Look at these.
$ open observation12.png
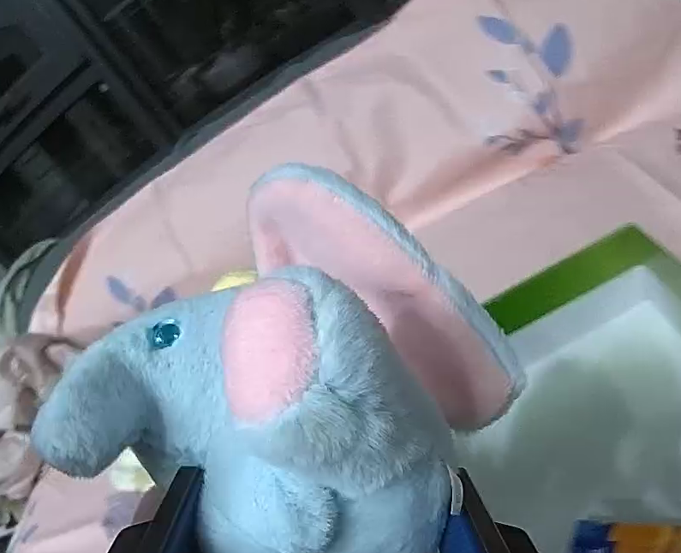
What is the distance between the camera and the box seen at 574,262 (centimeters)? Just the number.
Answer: 31
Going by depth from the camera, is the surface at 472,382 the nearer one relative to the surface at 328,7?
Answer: Yes.
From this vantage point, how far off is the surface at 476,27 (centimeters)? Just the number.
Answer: 53
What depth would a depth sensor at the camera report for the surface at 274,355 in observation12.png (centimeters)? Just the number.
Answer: 10
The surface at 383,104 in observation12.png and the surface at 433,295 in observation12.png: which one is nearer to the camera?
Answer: surface at 433,295 in observation12.png
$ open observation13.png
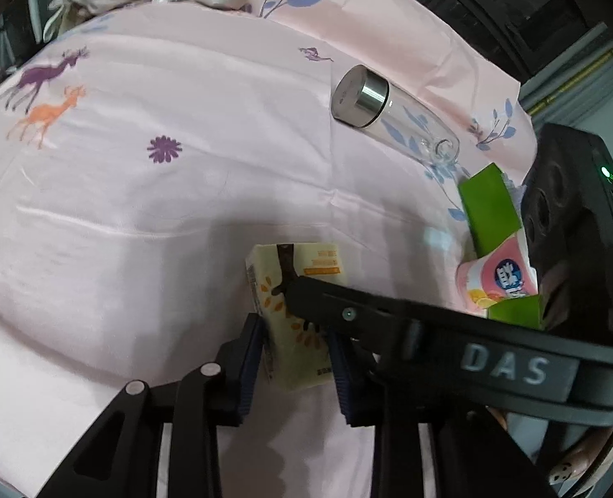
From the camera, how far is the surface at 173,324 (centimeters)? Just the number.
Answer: 11
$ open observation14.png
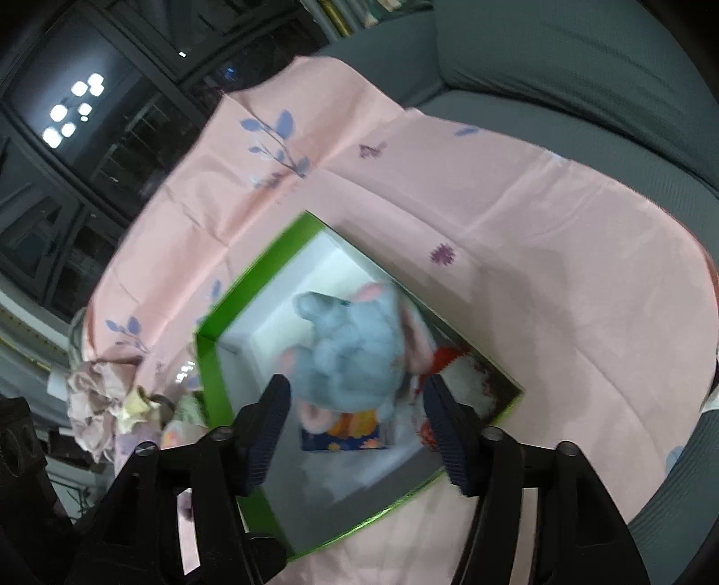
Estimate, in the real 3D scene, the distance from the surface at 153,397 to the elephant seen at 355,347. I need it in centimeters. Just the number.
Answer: 38
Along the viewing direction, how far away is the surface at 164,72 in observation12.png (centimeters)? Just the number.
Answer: 118
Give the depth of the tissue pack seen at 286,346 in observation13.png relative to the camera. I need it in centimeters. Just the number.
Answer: 11
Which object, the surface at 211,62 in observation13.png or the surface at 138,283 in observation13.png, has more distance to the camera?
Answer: surface at 211,62 in observation13.png
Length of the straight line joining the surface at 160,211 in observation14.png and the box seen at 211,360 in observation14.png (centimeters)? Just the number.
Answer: 41
